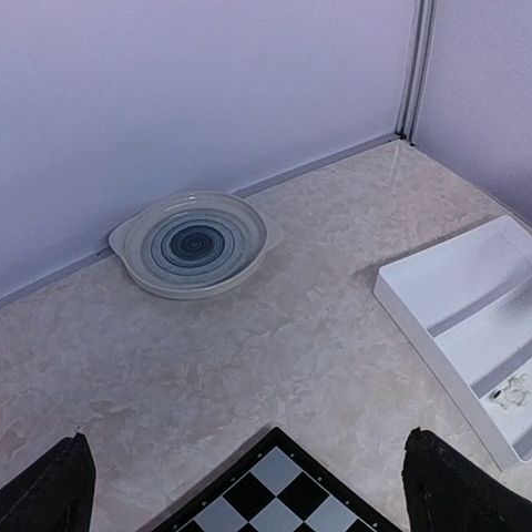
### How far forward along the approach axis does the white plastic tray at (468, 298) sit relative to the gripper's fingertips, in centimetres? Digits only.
30.4

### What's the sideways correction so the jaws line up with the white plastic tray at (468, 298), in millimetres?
280 right

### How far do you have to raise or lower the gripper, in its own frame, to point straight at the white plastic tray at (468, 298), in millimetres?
137 down

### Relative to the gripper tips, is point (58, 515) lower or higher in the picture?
lower

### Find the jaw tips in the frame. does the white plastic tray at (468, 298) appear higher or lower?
higher

